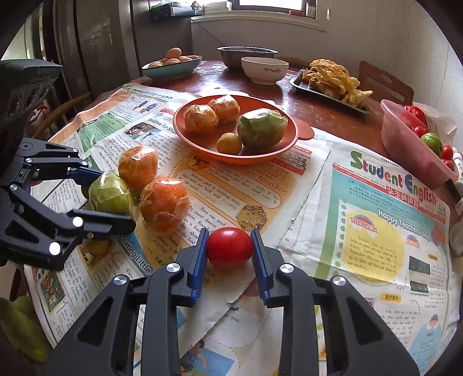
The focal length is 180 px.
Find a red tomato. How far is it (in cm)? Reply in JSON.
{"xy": [229, 247], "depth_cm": 10.3}
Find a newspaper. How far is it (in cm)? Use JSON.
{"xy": [321, 180], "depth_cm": 16.6}
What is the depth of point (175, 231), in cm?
13.4
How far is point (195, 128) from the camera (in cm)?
19.0
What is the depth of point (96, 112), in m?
0.311
